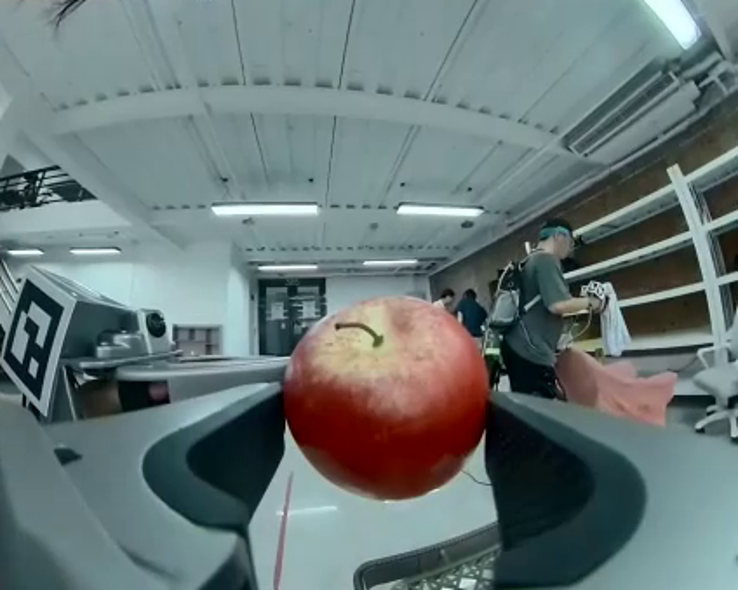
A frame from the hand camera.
Q: The spot at <476, 124> from the spot at <239, 167>, distance? (in centimetres) Digits only.
A: 232
Q: Find the depth of the spot at <161, 218>. (in centimetres) Digits only.
A: 302
Q: From the camera's point of view, is the spot at <188, 155> or the spot at <161, 185> farther away?
A: spot at <161, 185>
Q: Estimate the depth separation of the spot at <239, 167> relative to the spot at <211, 53>. (in centimetres) Digits only.
A: 125
